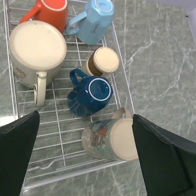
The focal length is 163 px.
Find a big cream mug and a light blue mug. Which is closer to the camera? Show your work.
Big cream mug: at (36, 48), depth ≈ 29.2 cm
Light blue mug: at (94, 19), depth ≈ 38.4 cm
Compare the depths: 29.2 < 38.4
Closer to the camera: big cream mug
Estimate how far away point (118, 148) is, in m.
0.274
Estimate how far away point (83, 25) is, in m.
0.416
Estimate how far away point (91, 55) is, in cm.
38.4
